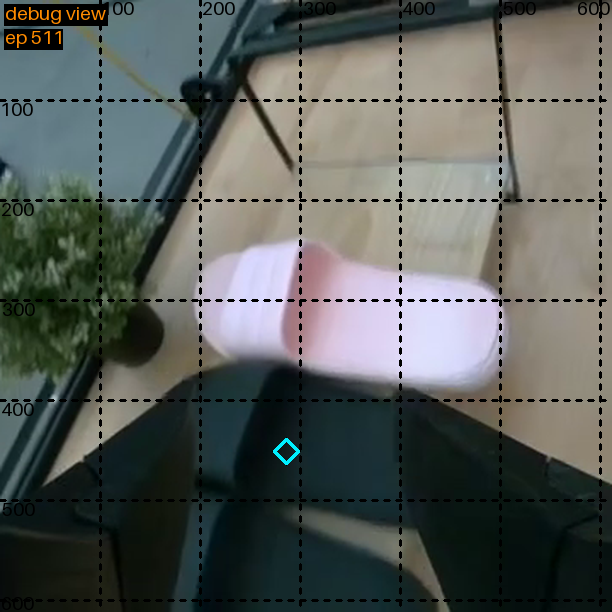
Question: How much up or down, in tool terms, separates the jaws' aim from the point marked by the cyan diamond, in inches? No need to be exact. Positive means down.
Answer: 6

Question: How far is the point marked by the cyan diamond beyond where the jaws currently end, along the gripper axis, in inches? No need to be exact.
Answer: 9

